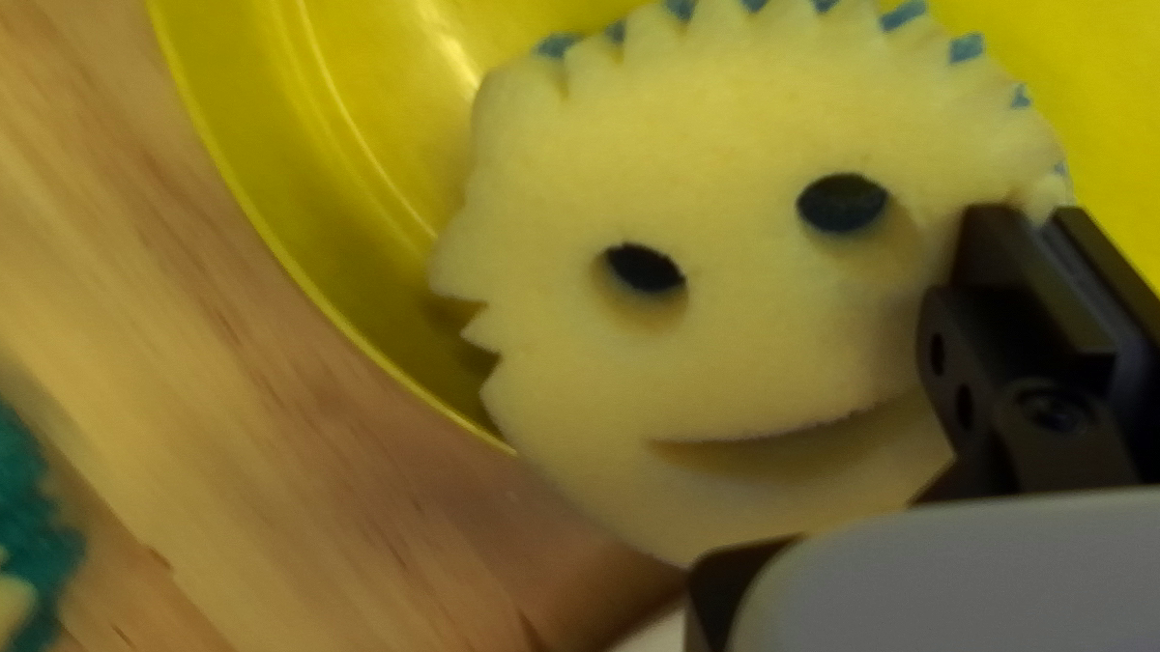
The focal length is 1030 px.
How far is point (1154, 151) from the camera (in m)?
0.193
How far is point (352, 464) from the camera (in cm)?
23.8
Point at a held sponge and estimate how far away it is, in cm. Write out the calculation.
Position in the image: (738, 143)
Opposite edges: (491, 351), (1064, 156)
Apparent span = √((1064 - 491)² + (351 - 156)²) = 605 px
True span ≈ 9.3 cm
Distance from the camera = focal length · true span / apparent span = 1030 · 9.3 / 605 = 15.8 cm
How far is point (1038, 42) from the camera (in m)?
0.189
